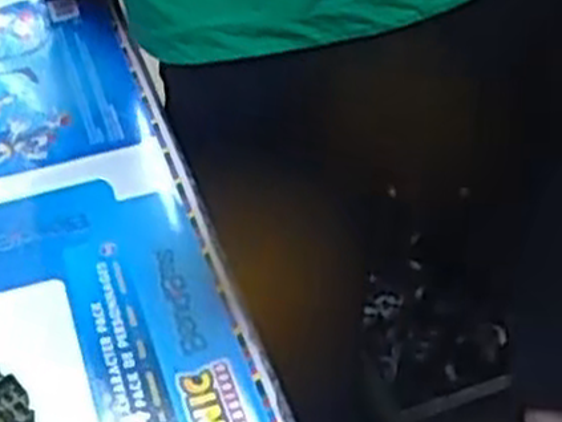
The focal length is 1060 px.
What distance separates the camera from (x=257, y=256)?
140.1 cm

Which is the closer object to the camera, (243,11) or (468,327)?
(243,11)

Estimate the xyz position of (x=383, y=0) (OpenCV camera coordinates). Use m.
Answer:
(0.069, -0.141, 0.707)

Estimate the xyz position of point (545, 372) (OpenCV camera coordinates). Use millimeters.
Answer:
(300, 182, 1248)

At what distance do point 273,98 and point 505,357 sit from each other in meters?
0.406

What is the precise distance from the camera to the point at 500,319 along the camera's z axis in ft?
4.265

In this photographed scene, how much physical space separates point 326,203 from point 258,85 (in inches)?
10.74

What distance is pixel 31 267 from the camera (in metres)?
0.766

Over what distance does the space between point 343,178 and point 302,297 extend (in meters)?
0.169

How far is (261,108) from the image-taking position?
1225 millimetres

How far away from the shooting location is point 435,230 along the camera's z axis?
1.445 metres

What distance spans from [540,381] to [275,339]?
353mm

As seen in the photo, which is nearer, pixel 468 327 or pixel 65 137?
pixel 65 137

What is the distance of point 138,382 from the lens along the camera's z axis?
2.275 feet

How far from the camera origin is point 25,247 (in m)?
0.775

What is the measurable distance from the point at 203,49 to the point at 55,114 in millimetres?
204

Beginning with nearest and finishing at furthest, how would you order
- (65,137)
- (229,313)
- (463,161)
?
(229,313) < (65,137) < (463,161)

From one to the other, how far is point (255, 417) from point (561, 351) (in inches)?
26.34

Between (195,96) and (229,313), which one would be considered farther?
(195,96)

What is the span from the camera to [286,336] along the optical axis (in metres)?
1.431

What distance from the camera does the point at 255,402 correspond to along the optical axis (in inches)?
26.53

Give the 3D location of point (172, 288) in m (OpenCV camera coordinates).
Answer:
(-0.077, 0.055, 0.754)

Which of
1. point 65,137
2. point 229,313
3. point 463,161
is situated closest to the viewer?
point 229,313
